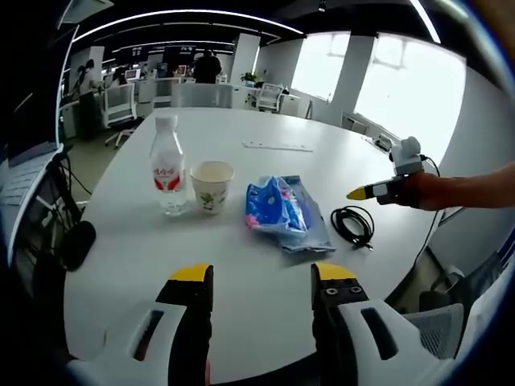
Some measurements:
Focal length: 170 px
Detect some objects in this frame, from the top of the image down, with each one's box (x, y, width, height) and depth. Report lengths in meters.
1. green potted plant: [241, 72, 17, 15]; 3.148 m
2. white office chair: [153, 77, 29, 32]; 1.801 m
3. white office chair: [256, 83, 27, 30]; 3.123 m
4. white office chair: [171, 83, 62, 26]; 0.894 m
5. clear plastic bottle: [150, 115, 37, 101]; 0.210 m
6. white plastic strip: [242, 141, 72, 11]; 0.583 m
7. white paper cup: [190, 161, 44, 53]; 0.305 m
8. blue plastic package: [245, 177, 63, 61]; 0.312 m
9. coiled black cable: [331, 206, 44, 44]; 0.359 m

